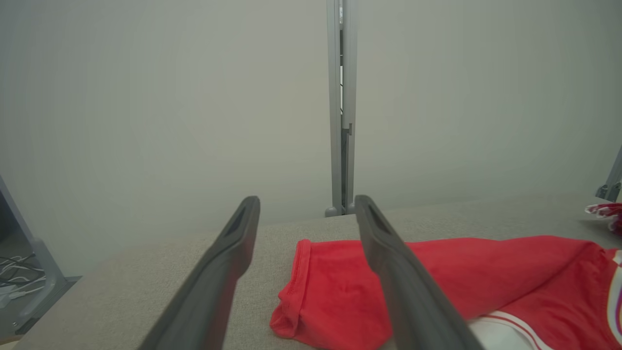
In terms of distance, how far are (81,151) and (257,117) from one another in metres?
0.492

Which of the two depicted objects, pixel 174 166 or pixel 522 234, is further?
pixel 174 166

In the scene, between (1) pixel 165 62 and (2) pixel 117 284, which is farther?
(1) pixel 165 62

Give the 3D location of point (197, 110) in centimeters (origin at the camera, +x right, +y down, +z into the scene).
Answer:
(-30.2, -19.7, 62.4)

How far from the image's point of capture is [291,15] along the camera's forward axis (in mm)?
567

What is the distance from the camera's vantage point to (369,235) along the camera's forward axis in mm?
84

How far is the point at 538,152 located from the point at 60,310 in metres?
1.237

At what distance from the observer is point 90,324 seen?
27.6cm

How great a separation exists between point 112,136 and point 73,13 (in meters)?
0.289

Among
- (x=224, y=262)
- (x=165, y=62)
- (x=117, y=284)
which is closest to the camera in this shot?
(x=224, y=262)

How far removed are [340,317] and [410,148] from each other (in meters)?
0.621

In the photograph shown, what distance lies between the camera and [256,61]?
59.7cm

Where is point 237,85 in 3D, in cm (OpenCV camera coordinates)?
(-19.3, -25.8, 61.2)

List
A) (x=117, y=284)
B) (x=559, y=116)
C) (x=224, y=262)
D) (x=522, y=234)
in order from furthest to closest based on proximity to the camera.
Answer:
(x=559, y=116) > (x=522, y=234) > (x=117, y=284) > (x=224, y=262)

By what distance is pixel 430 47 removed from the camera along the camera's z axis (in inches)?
24.77

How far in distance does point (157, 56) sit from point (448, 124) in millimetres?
813

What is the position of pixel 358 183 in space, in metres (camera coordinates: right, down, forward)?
(0.150, -0.007, 0.769)

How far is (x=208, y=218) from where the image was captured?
747 millimetres

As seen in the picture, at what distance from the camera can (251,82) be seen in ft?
2.014

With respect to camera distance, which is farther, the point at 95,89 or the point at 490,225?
the point at 95,89

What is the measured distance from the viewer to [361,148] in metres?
0.724

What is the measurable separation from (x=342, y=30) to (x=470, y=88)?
15.90 inches

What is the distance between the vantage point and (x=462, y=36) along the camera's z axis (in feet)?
2.049
